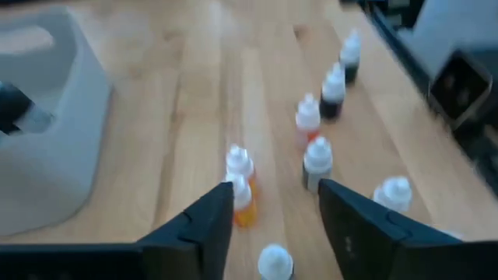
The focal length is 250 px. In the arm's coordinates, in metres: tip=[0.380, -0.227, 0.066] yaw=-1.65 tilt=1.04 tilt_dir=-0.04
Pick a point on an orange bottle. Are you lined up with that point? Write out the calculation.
Orange bottle: at (242, 200)
Spot straight below the gripper: (274, 243)
Gap right in the image ~ -0.018 m
Gap up in the image ~ 0.014 m
Image right, in the arm's axes = (cos(yaw), sin(yaw)) = (cos(-1.65), sin(-1.65)) = (-0.079, -0.997)
Image up, in the arm's axes = (-sin(yaw), cos(yaw)) = (0.997, -0.079)
Move = gap right * image right + gap up * image up = -0.018 * (-0.079, -0.997) + 0.014 * (0.997, -0.079) = (0.015, 0.017) m
Target = tip + move = (0.380, -0.227) + (0.015, 0.017) = (0.395, -0.210) m
Length of the move = sqrt(0.015**2 + 0.017**2) = 0.023 m
Lined up (within 0.02 m)? 0.023 >= 0.02, so no
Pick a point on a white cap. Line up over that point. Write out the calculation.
White cap: at (274, 260)
Spot straight below the gripper: (274, 243)
Gap right in the image ~ -0.001 m
Gap up in the image ~ -0.022 m
Image right, in the arm's axes = (cos(yaw), sin(yaw)) = (cos(-1.65), sin(-1.65)) = (-0.079, -0.997)
Image up, in the arm's axes = (-sin(yaw), cos(yaw)) = (0.997, -0.079)
Move = gap right * image right + gap up * image up = -0.001 * (-0.079, -0.997) + (-0.022) * (0.997, -0.079) = (-0.022, 0.003) m
Target = tip + move = (0.380, -0.227) + (-0.022, 0.003) = (0.358, -0.224) m
Length of the move = sqrt((-0.022)**2 + 0.003**2) = 0.022 m
Already lined up (within 0.02 m)? 0.022 >= 0.02, so no
